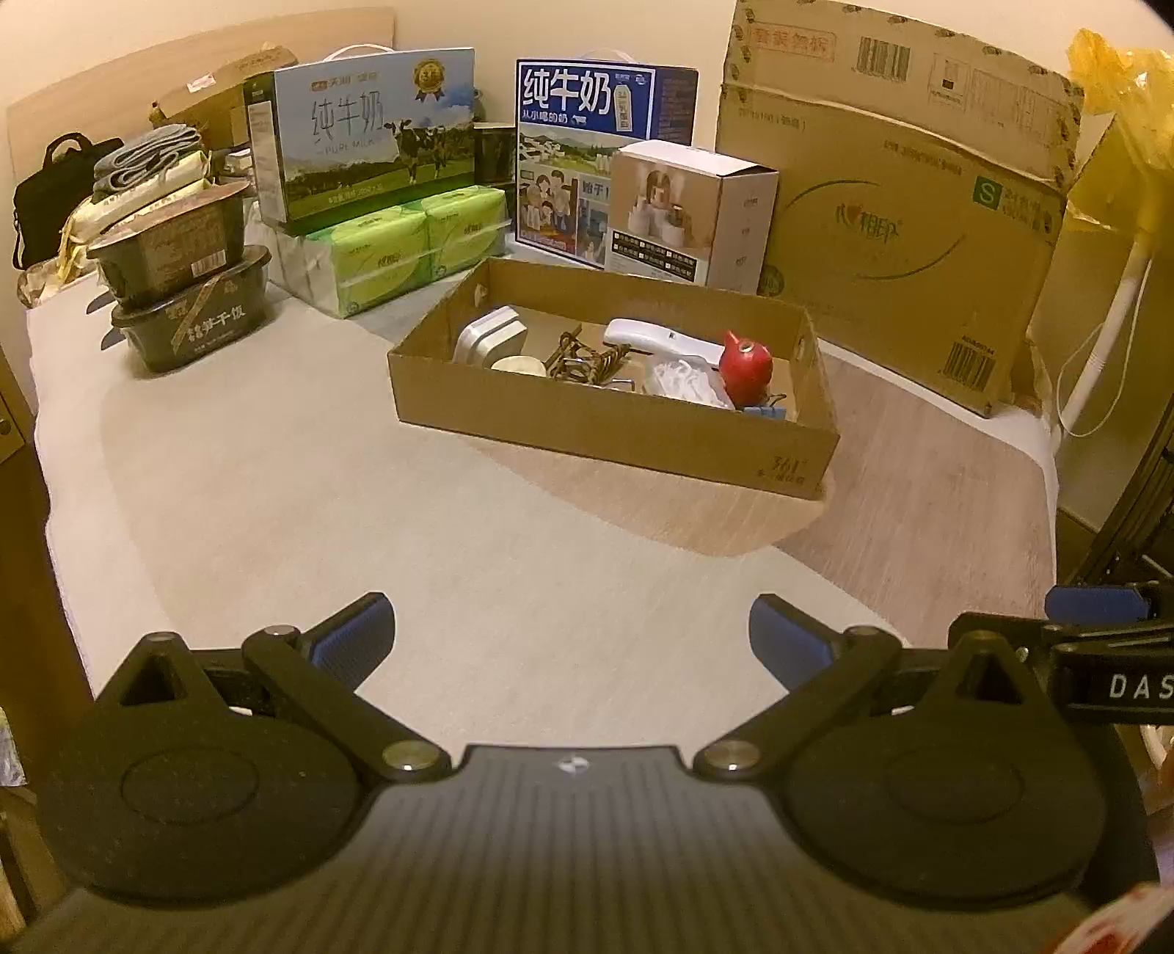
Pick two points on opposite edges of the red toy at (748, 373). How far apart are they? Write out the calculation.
Actual size ≈ 4.4 cm
Opposite edges: (718, 366), (771, 379)
Apparent size = √((771 − 718)² + (379 − 366)²) = 55 px
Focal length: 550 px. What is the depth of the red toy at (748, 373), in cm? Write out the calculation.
Distance from the camera = focal length × actual size ÷ apparent size = 550 × 4.4 ÷ 55 = 44.0 cm
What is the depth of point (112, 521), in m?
0.32
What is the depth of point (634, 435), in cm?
38.2
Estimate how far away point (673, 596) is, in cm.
31.9
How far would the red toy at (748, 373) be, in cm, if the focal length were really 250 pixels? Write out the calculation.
Distance from the camera = focal length × actual size ÷ apparent size = 250 × 4.4 ÷ 55 = 20.0 cm
